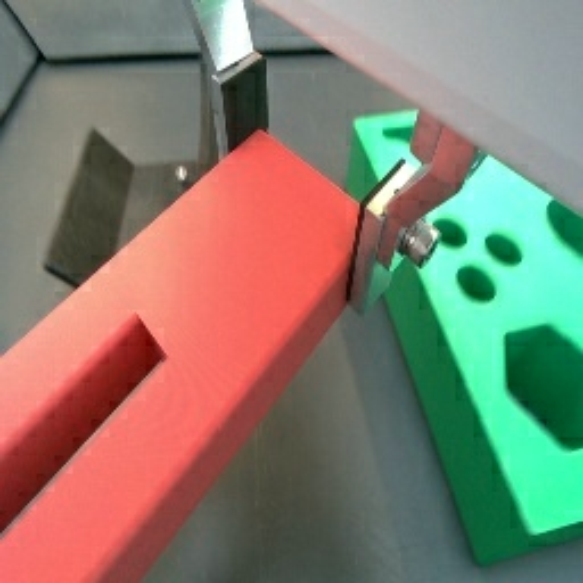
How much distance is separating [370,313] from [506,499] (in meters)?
0.120

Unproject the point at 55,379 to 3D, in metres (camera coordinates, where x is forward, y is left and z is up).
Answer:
(0.105, 0.068, -0.020)

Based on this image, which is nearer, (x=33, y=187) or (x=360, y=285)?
(x=360, y=285)

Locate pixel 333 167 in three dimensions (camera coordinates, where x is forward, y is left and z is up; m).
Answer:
(0.332, -0.045, 0.087)

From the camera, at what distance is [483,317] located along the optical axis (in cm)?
18.7

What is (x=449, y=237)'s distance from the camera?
0.762 ft

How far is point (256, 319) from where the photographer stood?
0.382 ft

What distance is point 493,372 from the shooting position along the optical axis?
171 mm

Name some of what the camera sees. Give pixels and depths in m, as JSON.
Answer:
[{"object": "block", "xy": [169, 356], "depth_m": 0.110}]

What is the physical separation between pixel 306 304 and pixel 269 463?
4.18 inches

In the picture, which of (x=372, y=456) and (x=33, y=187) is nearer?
(x=372, y=456)

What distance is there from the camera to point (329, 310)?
0.134 m

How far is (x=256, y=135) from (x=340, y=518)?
0.491 ft

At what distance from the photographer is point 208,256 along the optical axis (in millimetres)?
127

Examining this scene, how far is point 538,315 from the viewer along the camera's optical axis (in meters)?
0.188

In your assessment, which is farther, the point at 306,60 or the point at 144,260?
the point at 306,60

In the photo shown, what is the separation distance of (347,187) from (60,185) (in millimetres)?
256

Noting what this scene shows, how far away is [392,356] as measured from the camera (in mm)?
233
